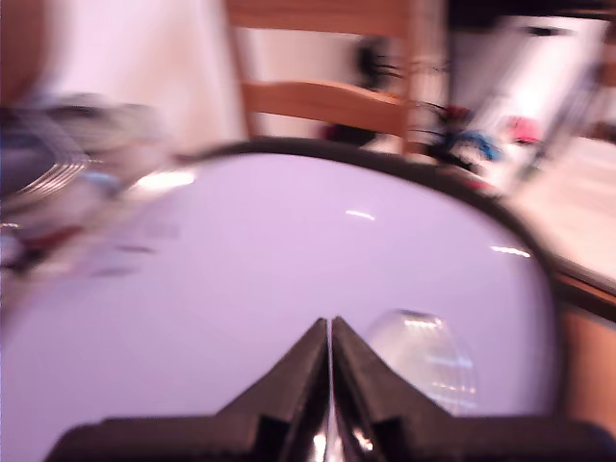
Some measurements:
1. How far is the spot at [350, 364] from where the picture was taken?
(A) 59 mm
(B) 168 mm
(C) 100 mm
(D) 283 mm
(C)
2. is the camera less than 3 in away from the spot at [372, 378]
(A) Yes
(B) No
(B)
